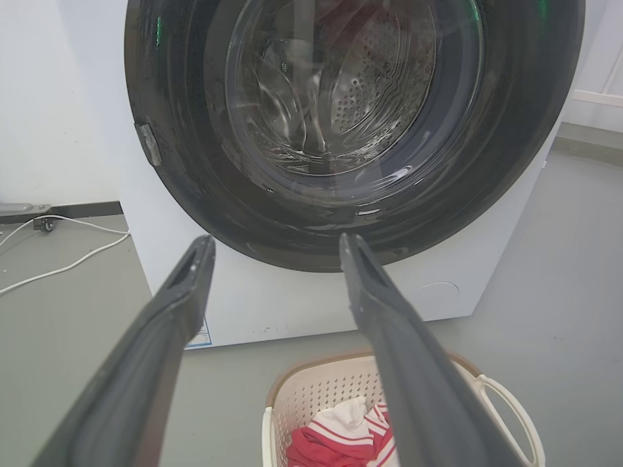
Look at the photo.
Q: Give the depth of pixel [298, 221] relative to the camera. Measure in centimeters.
A: 45.7 cm
Q: What's the depth of pixel [43, 74] in this frame, in centimeters?
A: 77.3 cm
Q: Using depth, how far is pixel [253, 274] from pixel [280, 333], in centimeters?
A: 17.0 cm
